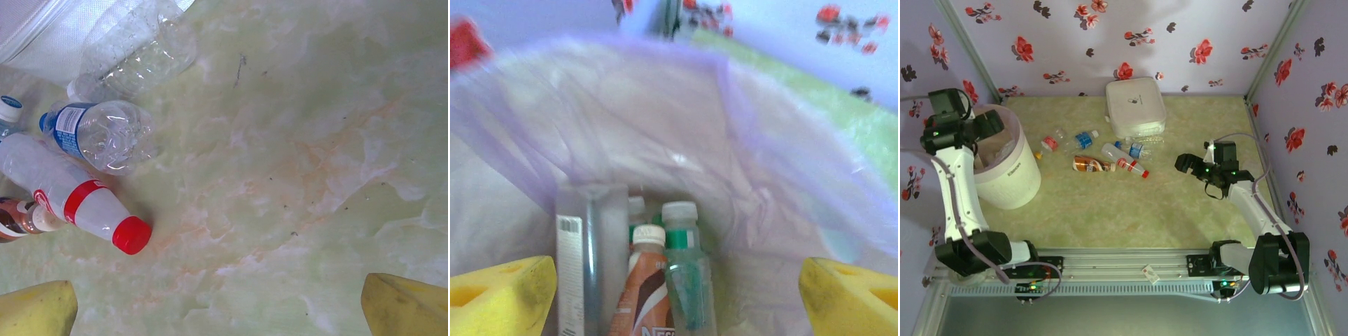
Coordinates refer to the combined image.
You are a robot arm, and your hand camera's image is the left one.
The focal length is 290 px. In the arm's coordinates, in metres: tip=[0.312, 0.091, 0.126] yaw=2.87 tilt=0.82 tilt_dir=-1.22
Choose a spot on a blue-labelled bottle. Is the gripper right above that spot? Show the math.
Blue-labelled bottle: pixel (103, 133)
Going straight down, the gripper lands at: (311, 262)
Error right in the image ≈ -0.141 m
Error up in the image ≈ 0.102 m
Image right, in the arm's axes = (cos(yaw), sin(yaw)) = (cos(2.87), sin(2.87)) = (-0.963, 0.268)
Image up, in the arm's axes = (-sin(yaw), cos(yaw)) = (-0.268, -0.963)
Move = error right × image right + error up × image up = -0.141 × (-0.963, 0.268) + 0.102 × (-0.268, -0.963) = (0.108, -0.136) m
Goal = tip + move = (0.312, 0.091) + (0.108, -0.136) = (0.420, -0.045) m
Length of the move = √(0.108² + (-0.136)²) = 0.174 m
Lined up (within 0.02 m)? 0.174 ≥ 0.02, so no
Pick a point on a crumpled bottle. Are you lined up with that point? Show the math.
Crumpled bottle: pixel (136, 48)
Going straight down, the gripper lands at: (311, 262)
Error right in the image ≈ -0.142 m
Error up in the image ≈ 0.199 m
Image right, in the arm's axes = (cos(yaw), sin(yaw)) = (cos(2.87), sin(2.87)) = (-0.963, 0.268)
Image up, in the arm's axes = (-sin(yaw), cos(yaw)) = (-0.268, -0.963)
Move = error right × image right + error up × image up = -0.142 × (-0.963, 0.268) + 0.199 × (-0.268, -0.963) = (0.083, -0.230) m
Goal = tip + move = (0.312, 0.091) + (0.083, -0.230) = (0.395, -0.139) m
Length of the move = √(0.083² + (-0.230)²) = 0.245 m
Lined up (within 0.02 m)? 0.245 ≥ 0.02, so no
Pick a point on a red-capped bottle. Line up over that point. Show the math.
Red-capped bottle: pixel (70, 196)
Going straight down, the gripper lands at: (311, 262)
Error right in the image ≈ -0.194 m
Error up in the image ≈ 0.056 m
Image right, in the arm's axes = (cos(yaw), sin(yaw)) = (cos(2.87), sin(2.87)) = (-0.963, 0.268)
Image up, in the arm's axes = (-sin(yaw), cos(yaw)) = (-0.268, -0.963)
Move = error right × image right + error up × image up = -0.194 × (-0.963, 0.268) + 0.056 × (-0.268, -0.963) = (0.172, -0.106) m
Goal = tip + move = (0.312, 0.091) + (0.172, -0.106) = (0.484, -0.015) m
Length of the move = √(0.172² + (-0.106)²) = 0.202 m
Lined up before moving (within 0.02 m)? 0.202 ≥ 0.02, so no
